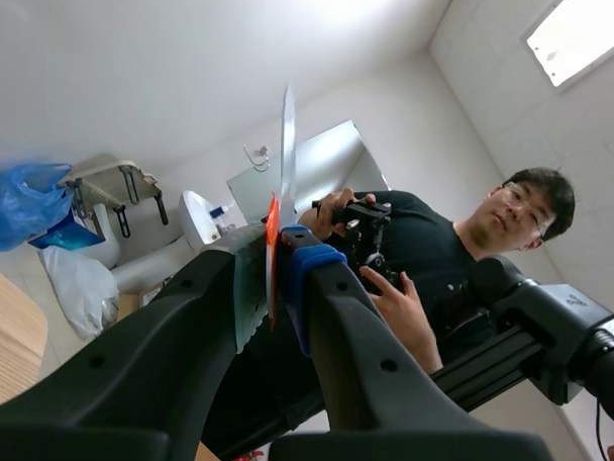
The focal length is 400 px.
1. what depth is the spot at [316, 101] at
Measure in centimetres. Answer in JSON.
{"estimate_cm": 257.1}
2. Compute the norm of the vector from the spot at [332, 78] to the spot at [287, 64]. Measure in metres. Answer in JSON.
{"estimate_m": 0.468}
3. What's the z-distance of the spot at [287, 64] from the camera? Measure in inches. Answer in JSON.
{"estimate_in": 78.6}
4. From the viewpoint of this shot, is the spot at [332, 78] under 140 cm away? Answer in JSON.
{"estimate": false}
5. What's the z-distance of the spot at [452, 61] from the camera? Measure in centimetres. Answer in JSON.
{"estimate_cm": 240.7}
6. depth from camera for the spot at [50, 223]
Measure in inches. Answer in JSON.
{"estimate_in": 68.9}
